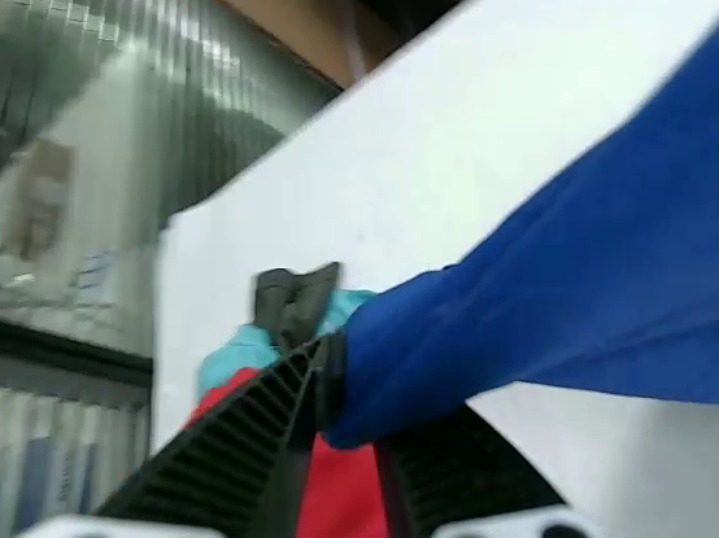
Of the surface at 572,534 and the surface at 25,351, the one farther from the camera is the surface at 25,351.
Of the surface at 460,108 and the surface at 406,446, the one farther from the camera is the surface at 460,108.
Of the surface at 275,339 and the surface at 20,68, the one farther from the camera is the surface at 20,68.
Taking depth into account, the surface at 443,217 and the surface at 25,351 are 39.6 cm apart.
